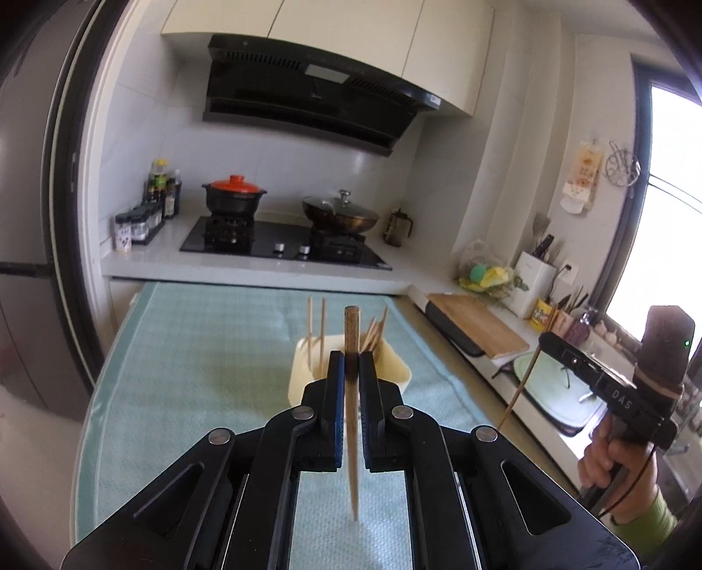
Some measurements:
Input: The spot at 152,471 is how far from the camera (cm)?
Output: Maybe 23.6 cm.
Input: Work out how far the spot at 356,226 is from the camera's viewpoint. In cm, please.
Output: Close to 99.0 cm.
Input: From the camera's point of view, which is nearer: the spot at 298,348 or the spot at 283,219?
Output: The spot at 298,348, by the look of it.
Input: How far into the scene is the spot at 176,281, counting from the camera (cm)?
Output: It's about 65.6 cm away.
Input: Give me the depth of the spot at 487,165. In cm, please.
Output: Its depth is about 91.8 cm.
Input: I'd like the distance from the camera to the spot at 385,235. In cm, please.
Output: About 141.2 cm from the camera.
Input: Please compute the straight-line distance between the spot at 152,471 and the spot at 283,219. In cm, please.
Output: I'd say 117.3 cm.
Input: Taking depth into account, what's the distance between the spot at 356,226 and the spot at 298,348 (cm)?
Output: My estimate is 68.1 cm.
